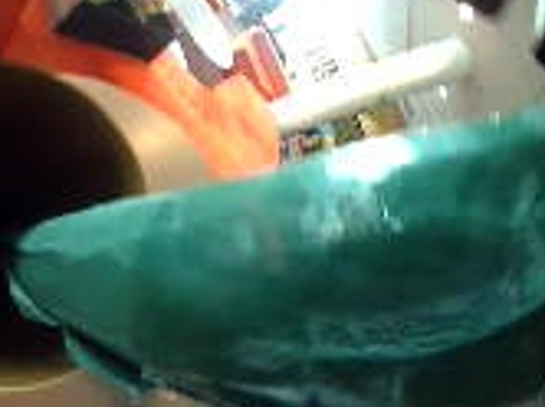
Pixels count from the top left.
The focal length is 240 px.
(1) How far is point (290, 1) from where the picture was taken?
Options: 6.1 feet | 12.8 feet
Solution: 12.8 feet
(2) From point (185, 149), how far is point (339, 129)?
Options: 42.4 feet | 24.2 feet | 13.8 feet
Solution: 13.8 feet
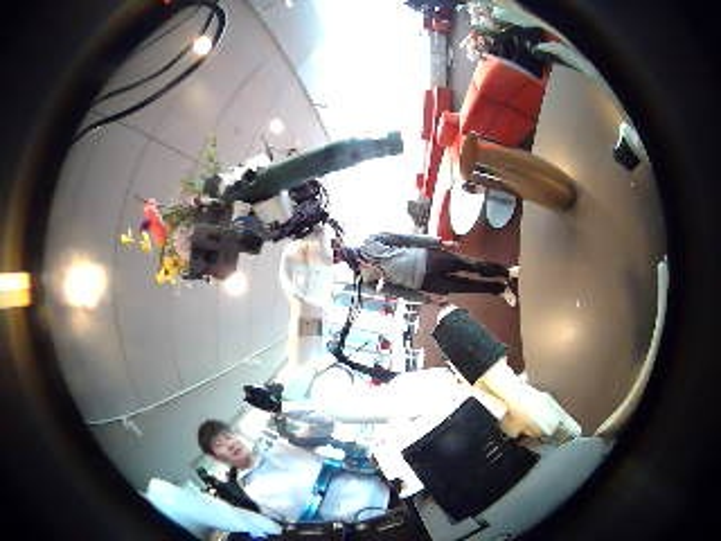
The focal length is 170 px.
(3) How far is point (210, 251) from where the picture was taken?
Options: 1.4 feet | 0.9 feet | 2.2 feet | 0.6 feet
Solution: 0.6 feet
(4) From point (273, 355), how far is point (210, 251)?
Options: 19.7 feet | 6.3 feet | 11.1 feet | 3.6 feet
Solution: 11.1 feet
